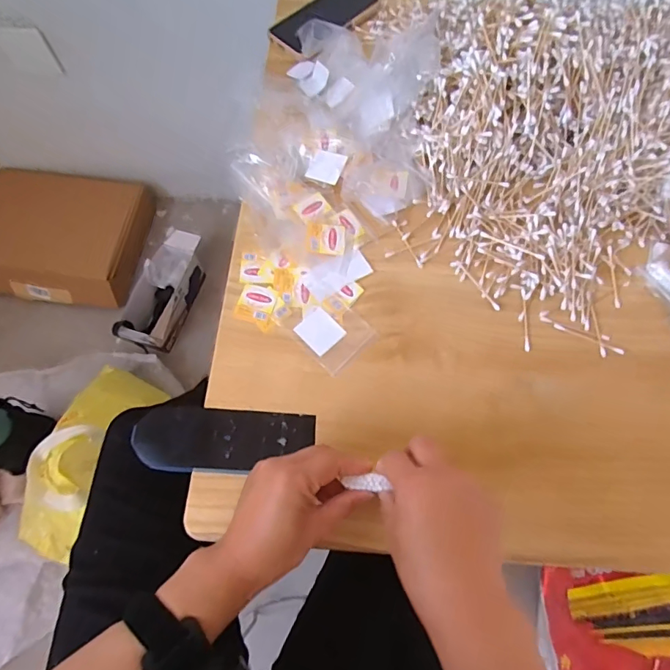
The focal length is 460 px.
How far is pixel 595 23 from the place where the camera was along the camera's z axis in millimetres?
538

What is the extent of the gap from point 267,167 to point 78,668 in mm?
483

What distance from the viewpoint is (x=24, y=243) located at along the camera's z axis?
1164 mm

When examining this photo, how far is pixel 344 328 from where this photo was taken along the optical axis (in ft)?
1.609

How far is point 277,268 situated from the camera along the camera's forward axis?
0.520m

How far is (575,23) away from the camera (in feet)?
1.687

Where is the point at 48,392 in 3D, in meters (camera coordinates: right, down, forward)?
(-0.589, 0.118, 0.950)

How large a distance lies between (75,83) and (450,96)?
84.7 cm

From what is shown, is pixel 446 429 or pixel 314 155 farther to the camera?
pixel 314 155

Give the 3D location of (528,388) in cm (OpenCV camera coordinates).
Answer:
(19.4, 5.4, 46.6)

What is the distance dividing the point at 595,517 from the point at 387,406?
224mm

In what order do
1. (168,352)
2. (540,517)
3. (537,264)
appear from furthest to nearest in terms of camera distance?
1. (168,352)
2. (537,264)
3. (540,517)

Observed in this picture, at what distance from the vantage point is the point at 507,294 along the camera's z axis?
507mm

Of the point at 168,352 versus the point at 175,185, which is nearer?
the point at 168,352

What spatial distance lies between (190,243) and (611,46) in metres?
0.815

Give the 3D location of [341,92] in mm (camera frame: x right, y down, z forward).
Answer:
(8, -315, 601)

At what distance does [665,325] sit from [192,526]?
519 mm

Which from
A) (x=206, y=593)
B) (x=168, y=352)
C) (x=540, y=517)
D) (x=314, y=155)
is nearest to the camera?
(x=206, y=593)

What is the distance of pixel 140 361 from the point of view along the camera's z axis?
991mm

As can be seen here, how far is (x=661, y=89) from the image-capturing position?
519 mm

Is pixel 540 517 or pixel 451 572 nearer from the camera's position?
pixel 451 572

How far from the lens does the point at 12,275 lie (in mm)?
1154

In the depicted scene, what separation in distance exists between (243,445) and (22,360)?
36.05 inches
